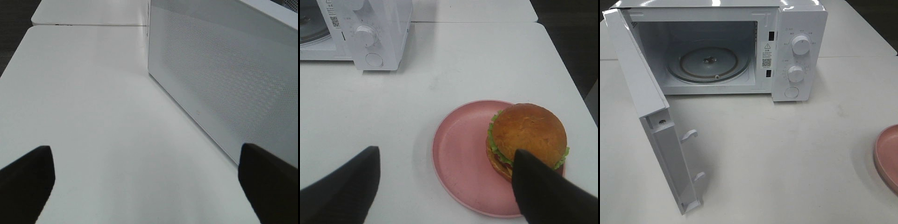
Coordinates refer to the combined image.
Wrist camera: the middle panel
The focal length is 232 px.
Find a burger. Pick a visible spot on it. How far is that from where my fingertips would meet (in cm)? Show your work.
Where the fingertips would meet: at (449, 164), depth: about 12.0 cm
Burger: at (527, 132), depth: about 30.8 cm
Forward = object depth - fingertip depth = 30.8 - 12.0 = 18.8 cm
Right of the fingertips: about 10.2 cm
Down from the fingertips: about 0.7 cm
Straight-line distance = sqrt(forward^2 + right^2 + down^2) = sqrt(18.8^2 + 10.2^2 + 0.7^2) = 21.4 cm
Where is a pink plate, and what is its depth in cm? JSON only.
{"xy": [460, 158], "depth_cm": 38.6}
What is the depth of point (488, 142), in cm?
37.9
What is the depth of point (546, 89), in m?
0.500
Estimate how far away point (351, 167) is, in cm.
9.1
